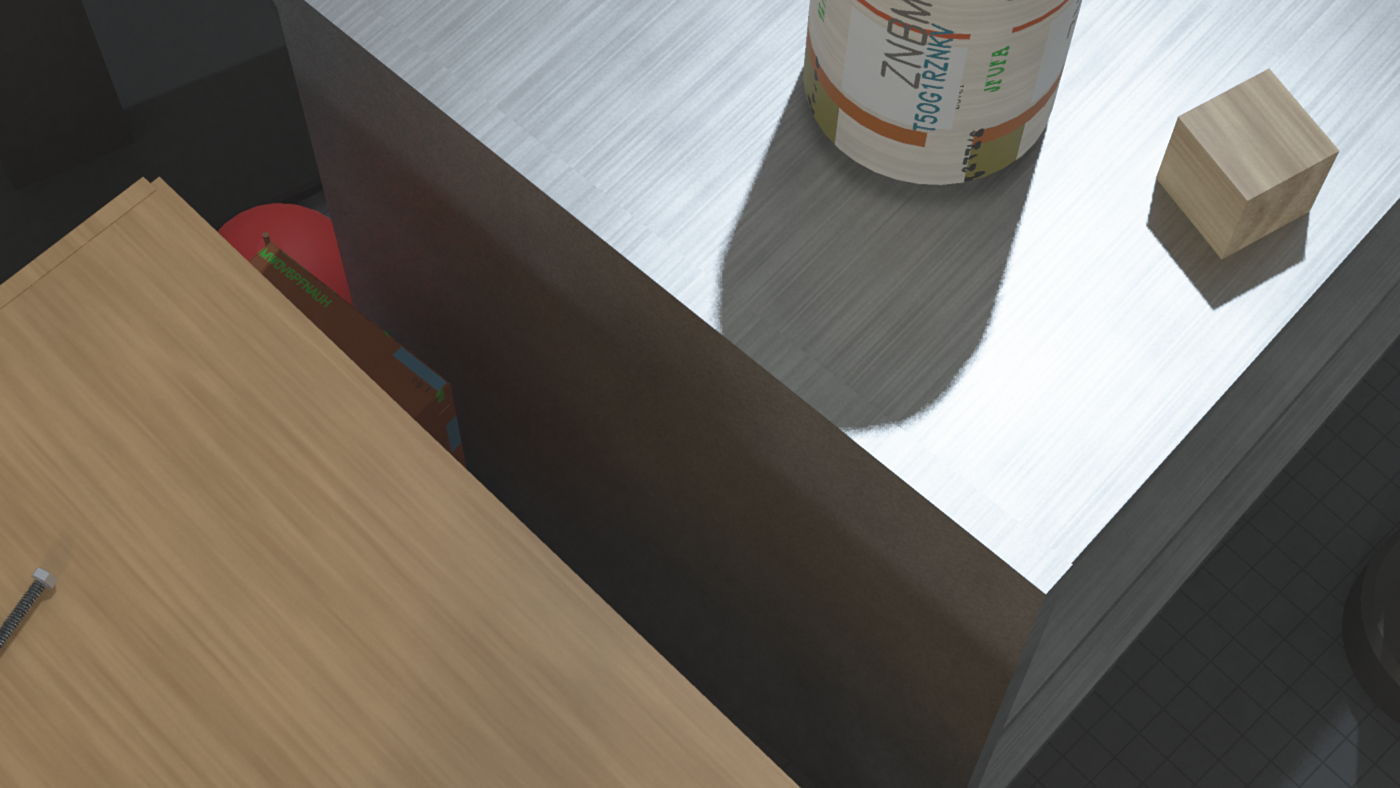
**Question:** Depth to the block at (1246, 163), please.
**Answer:** 61.6 cm.

**Question:** Taking depth into account, what's the distance between the block at (1246, 163) and the surface at (1233, 23)?
**Answer:** I get 7.7 cm.

**Question:** Check whether the distance from the camera to the surface at (675, 462) is below 32 cm.
**Answer:** No

**Question:** In this photo, does the surface at (727, 42) lie less than 110 cm from the point the shot was taken from?
**Answer:** Yes

**Question:** Range to the surface at (305, 188)?
**Answer:** Somewhere near 97.9 cm.

**Question:** Please tell me the depth of the surface at (305, 625) as seen from the camera.
**Answer:** I'd estimate 60.6 cm.

